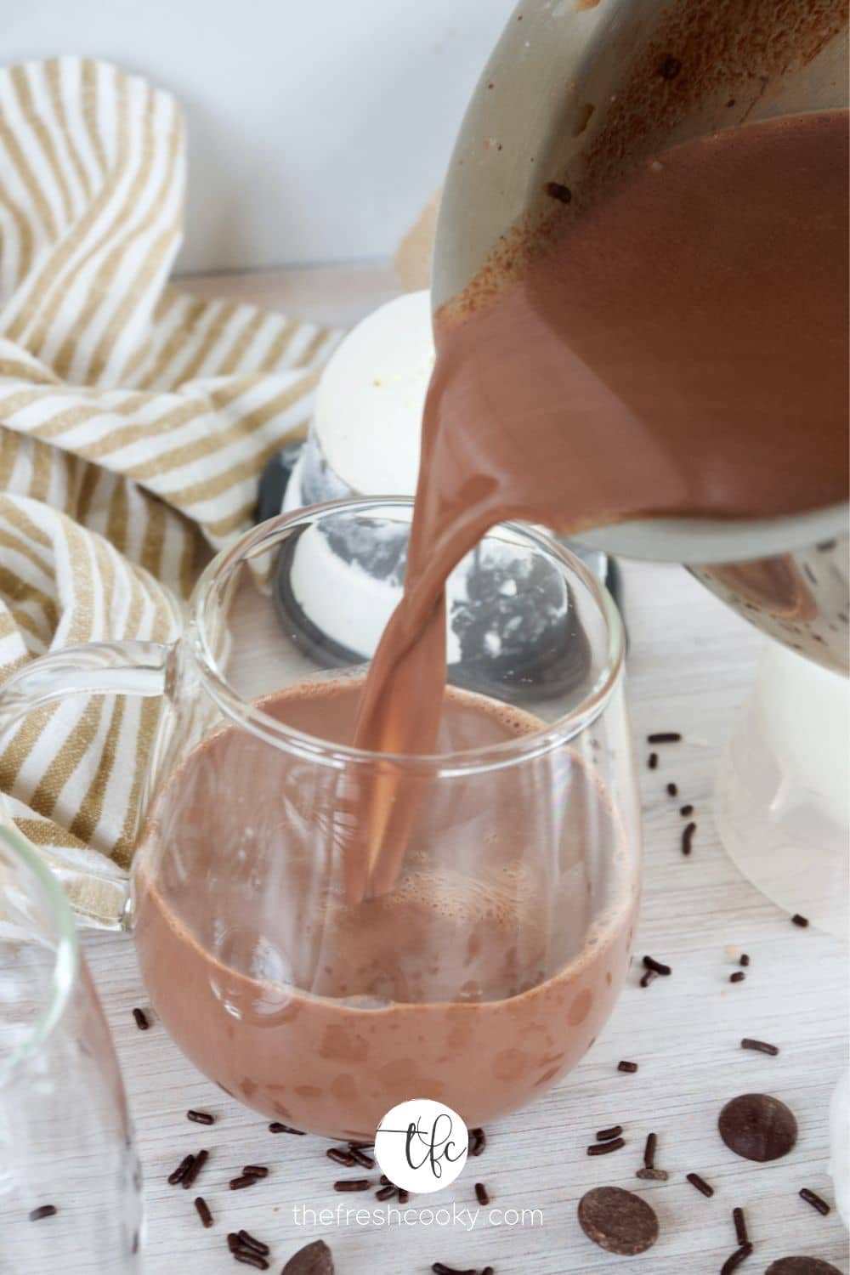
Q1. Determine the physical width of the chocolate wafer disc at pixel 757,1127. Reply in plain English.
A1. It measures about 17 mm.

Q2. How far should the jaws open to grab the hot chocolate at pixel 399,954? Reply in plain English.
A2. Somewhere near 95 mm.

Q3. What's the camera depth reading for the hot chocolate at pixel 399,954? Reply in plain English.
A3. Around 435 mm.

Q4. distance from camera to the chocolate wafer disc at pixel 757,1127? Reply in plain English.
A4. Somewhere near 481 mm.

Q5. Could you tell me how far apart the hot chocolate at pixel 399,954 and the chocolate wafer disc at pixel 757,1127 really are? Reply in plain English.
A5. Approximately 99 mm.

